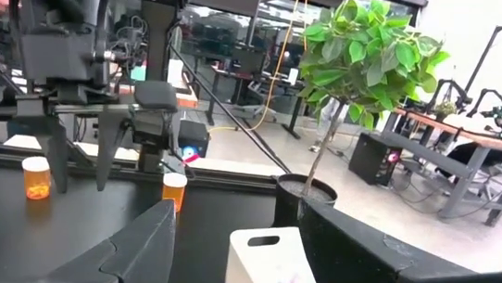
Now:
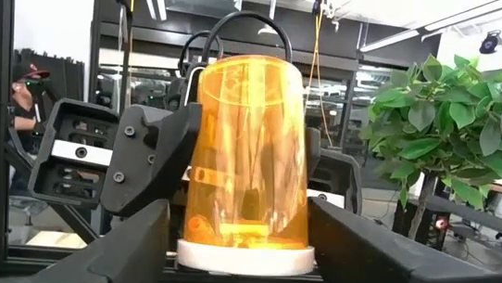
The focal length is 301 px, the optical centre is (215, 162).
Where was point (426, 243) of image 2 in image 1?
[376, 174]
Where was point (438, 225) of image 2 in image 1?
[390, 158]
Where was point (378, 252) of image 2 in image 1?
on the gripper
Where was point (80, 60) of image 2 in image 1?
out of view
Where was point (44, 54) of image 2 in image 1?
out of view
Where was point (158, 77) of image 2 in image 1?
out of view
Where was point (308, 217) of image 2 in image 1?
on the gripper
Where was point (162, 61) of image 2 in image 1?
out of view
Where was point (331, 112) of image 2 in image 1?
hidden
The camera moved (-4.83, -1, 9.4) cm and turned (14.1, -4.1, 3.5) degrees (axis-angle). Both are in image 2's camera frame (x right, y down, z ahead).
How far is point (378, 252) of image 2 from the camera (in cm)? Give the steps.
Same point in image 1: it moves with the camera, so can't triangulate
Estimated depth ≈ 6.7 cm
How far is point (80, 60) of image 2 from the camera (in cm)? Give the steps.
Same point in image 1: out of view, so can't triangulate
Estimated depth ≈ 333.6 cm
